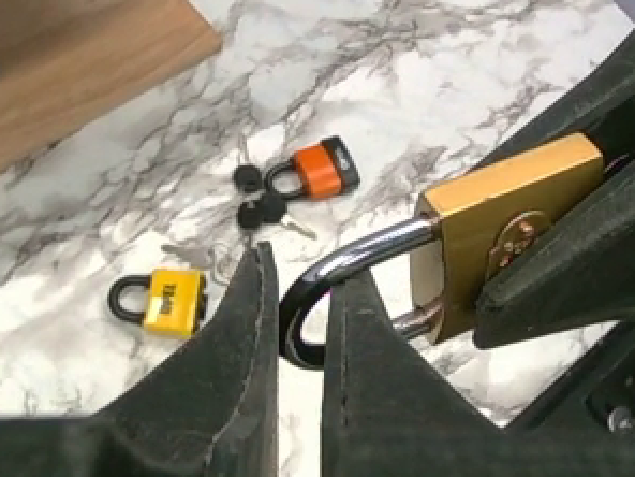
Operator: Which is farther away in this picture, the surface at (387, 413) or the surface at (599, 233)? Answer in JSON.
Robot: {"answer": "surface at (599, 233)"}
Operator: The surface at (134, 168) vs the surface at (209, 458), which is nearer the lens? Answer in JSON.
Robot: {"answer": "surface at (209, 458)"}
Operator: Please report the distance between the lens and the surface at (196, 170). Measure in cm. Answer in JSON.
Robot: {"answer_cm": 67.0}
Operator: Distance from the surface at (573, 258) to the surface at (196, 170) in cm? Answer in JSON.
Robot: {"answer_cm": 55.4}
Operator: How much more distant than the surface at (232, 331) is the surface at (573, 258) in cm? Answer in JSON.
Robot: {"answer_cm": 3.0}
